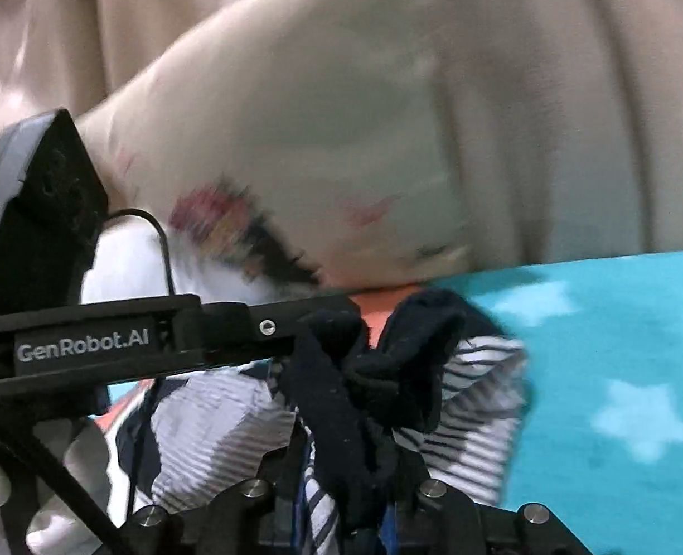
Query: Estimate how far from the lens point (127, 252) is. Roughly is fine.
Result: 40 cm.
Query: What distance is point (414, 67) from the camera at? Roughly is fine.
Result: 18 cm.
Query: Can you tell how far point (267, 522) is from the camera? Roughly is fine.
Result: 7 cm.
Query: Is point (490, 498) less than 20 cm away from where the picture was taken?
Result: Yep.
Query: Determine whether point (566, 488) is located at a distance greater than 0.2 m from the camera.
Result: Nope.
